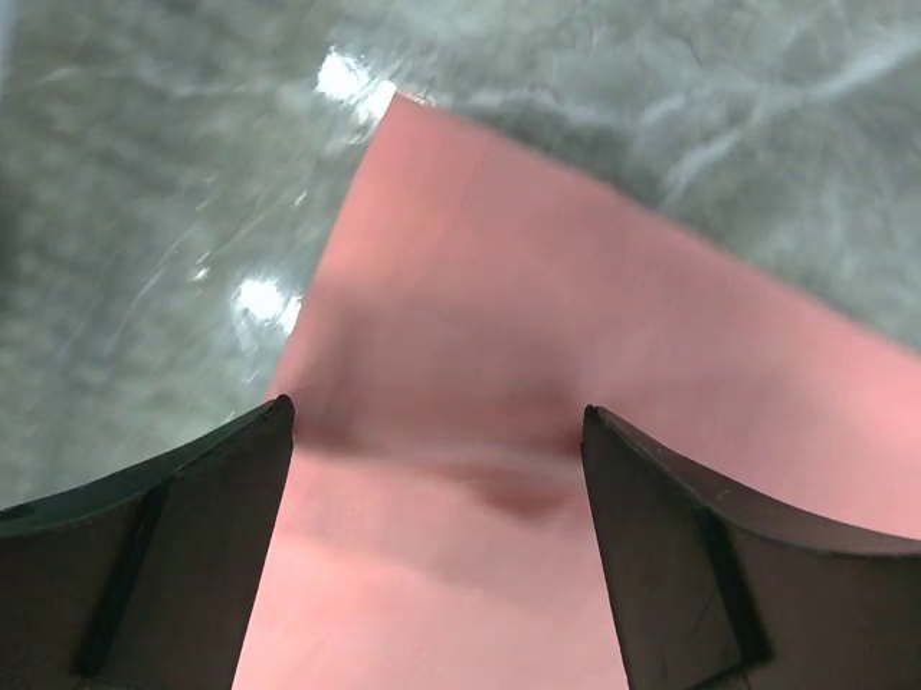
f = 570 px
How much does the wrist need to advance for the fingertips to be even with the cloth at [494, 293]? Approximately 3.1 cm
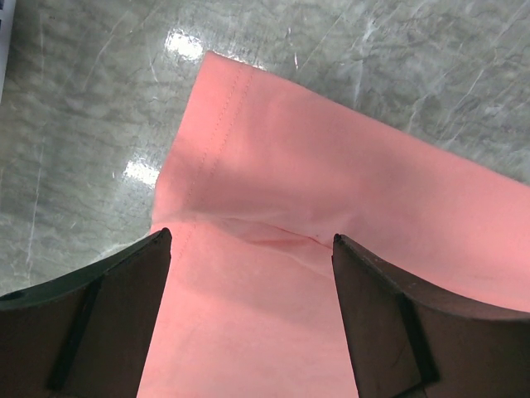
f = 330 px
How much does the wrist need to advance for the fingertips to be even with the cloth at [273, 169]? Approximately 5.0 cm
